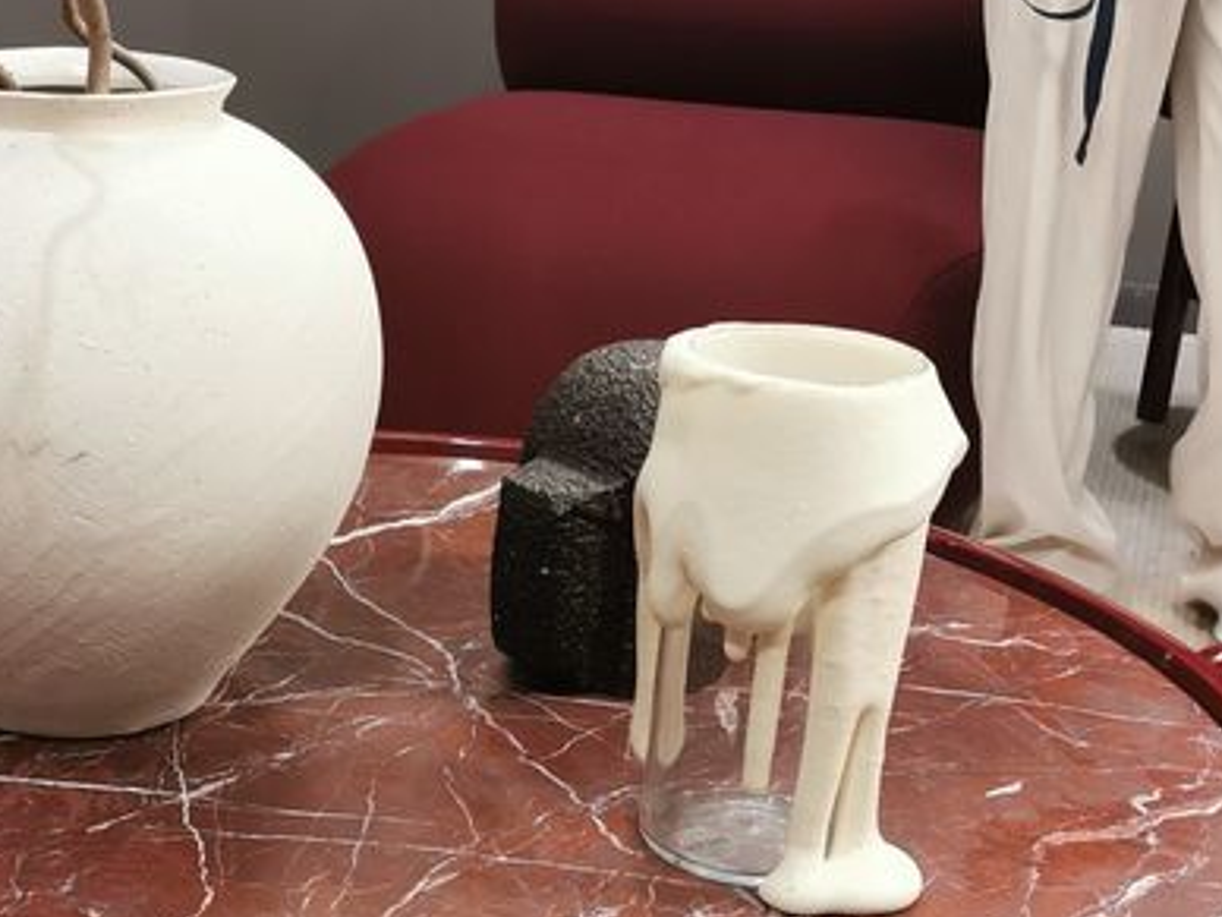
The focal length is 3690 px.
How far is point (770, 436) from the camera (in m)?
1.674
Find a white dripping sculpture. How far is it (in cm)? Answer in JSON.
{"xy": [766, 565], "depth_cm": 169.9}
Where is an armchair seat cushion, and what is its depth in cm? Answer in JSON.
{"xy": [647, 237], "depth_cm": 333.3}
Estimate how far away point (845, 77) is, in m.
3.830
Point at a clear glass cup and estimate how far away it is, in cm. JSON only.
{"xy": [719, 773], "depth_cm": 183.8}
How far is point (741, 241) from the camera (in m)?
3.319
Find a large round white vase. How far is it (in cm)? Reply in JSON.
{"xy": [70, 386], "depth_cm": 179.1}
